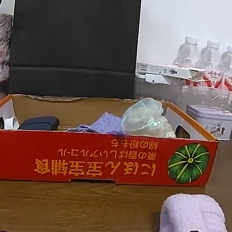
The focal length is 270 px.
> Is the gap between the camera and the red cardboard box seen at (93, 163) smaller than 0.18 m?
No
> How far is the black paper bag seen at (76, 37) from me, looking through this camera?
51.2 cm
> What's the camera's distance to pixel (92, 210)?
28.0 cm
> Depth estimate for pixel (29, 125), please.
43.7 cm
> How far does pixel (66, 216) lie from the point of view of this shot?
26.3 cm
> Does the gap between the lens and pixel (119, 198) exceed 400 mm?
No
